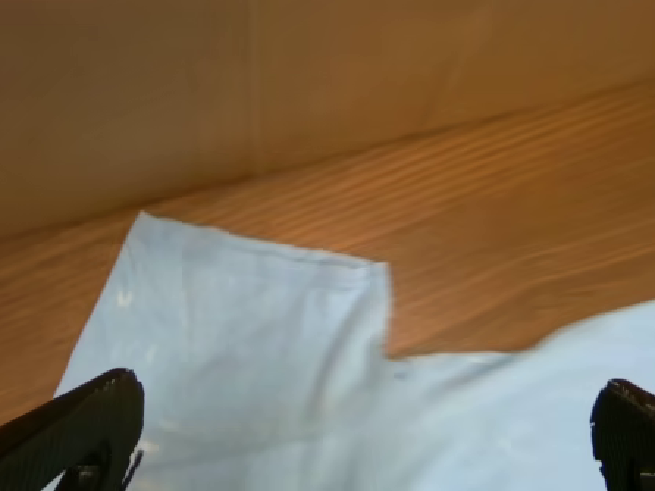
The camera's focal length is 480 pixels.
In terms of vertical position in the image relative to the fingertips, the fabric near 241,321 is further up.
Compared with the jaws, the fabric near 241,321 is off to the left.
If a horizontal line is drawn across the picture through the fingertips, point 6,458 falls below it.
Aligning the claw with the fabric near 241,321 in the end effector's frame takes 0.09 metres to the left and 0.13 metres down.
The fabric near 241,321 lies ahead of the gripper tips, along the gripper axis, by 0.19 metres.
